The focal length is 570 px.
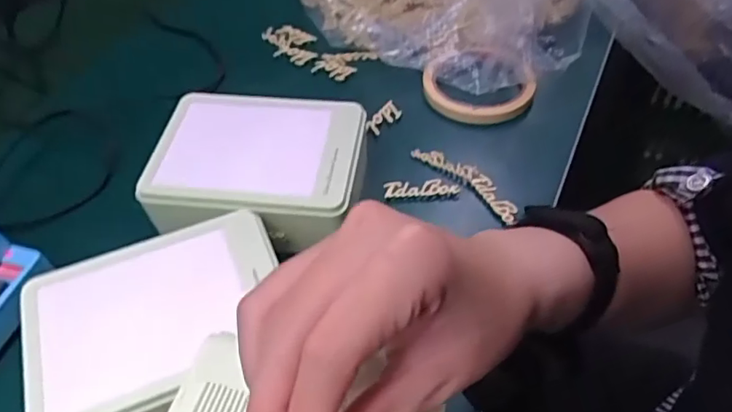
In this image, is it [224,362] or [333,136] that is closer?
[224,362]

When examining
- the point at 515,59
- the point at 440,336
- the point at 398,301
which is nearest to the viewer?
the point at 398,301

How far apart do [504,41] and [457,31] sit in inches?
2.03

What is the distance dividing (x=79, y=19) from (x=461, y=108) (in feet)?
1.158

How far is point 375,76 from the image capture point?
51.7 centimetres

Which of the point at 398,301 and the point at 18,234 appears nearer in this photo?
the point at 398,301

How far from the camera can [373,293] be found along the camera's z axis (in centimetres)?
16.1

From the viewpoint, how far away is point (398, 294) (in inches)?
6.35

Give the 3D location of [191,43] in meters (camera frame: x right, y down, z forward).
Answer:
(-0.163, -0.153, 0.546)

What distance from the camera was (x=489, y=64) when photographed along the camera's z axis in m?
0.497

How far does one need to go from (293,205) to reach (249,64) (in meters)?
0.237

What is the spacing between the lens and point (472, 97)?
19.26 inches

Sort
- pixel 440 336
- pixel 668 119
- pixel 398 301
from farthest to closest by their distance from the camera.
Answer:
pixel 668 119
pixel 440 336
pixel 398 301

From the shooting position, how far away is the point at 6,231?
1.417 ft

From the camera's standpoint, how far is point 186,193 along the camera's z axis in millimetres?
369

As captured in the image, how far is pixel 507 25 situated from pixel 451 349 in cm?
43.1

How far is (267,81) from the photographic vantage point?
53.3 cm

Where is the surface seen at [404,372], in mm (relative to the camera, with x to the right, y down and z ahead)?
(12, 53, 182)

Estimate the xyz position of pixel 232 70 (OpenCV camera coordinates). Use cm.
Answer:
(-12.4, -12.6, 54.0)

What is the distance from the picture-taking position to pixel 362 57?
537 millimetres

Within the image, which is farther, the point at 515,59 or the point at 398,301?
the point at 515,59

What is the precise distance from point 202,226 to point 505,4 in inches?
13.98

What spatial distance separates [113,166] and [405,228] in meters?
0.395
